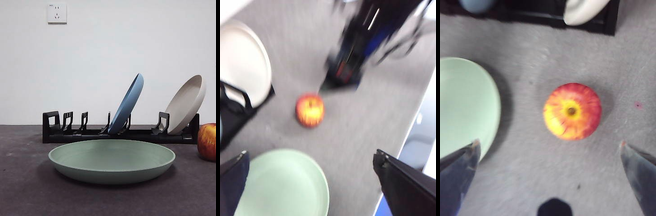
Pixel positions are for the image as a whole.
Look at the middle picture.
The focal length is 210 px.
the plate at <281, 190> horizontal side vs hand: left
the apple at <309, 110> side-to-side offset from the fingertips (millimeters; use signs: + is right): -7
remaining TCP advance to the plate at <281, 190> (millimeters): 248
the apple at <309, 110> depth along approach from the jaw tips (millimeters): 345
